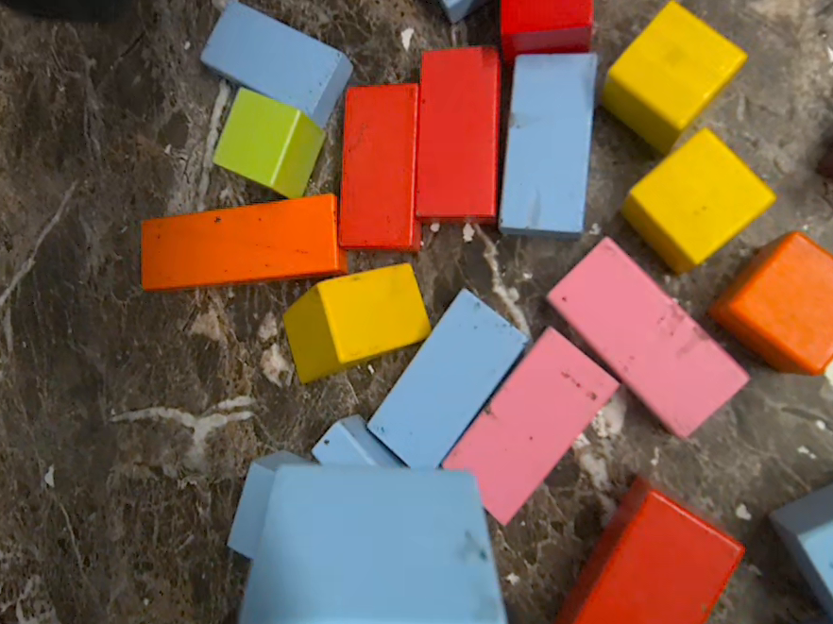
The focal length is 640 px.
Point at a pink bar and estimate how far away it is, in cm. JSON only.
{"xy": [552, 395], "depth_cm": 21.3}
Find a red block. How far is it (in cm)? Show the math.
Pixel: (458, 92)
Endpoints: (456, 219), (461, 48)
Size in the image = sqrt((461 - 456)^2 + (219 - 48)^2) = 171 px
Physical size ≈ 6.0 cm
Distance = focal length * physical size / size in the image = 640 * 6.0 / 171 = 22.5 cm
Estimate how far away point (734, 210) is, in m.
0.189
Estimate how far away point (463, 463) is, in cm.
22.0
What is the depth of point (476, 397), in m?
0.221
